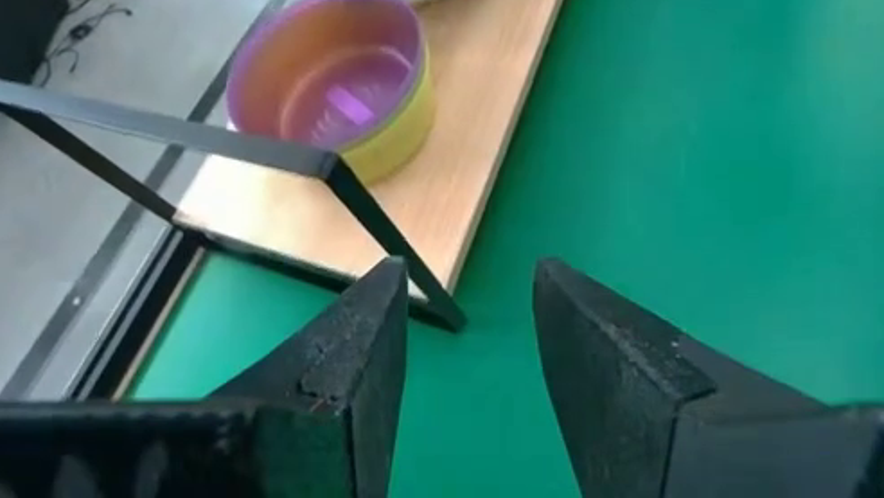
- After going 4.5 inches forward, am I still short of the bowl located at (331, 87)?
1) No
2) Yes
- 2
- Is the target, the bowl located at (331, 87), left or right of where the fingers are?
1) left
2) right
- 1
